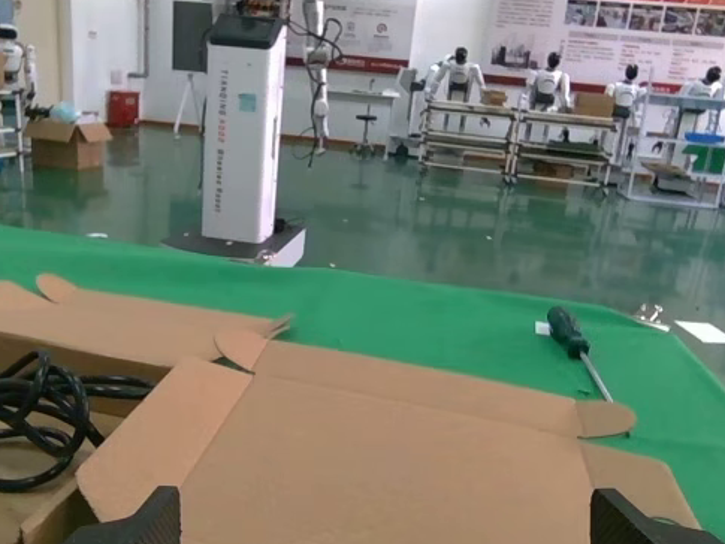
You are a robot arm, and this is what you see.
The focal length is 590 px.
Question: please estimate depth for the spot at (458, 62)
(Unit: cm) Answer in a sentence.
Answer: The spot at (458, 62) appears at a camera distance of 602.7 cm.

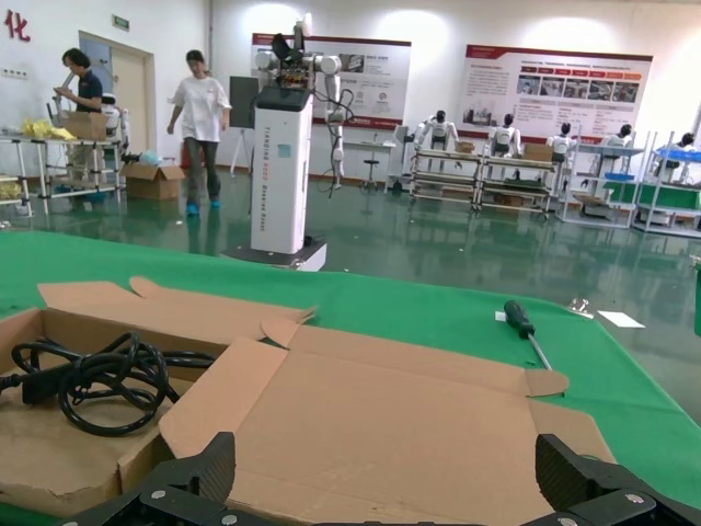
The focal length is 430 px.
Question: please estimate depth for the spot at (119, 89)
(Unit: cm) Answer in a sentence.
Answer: The spot at (119, 89) appears at a camera distance of 566.0 cm.

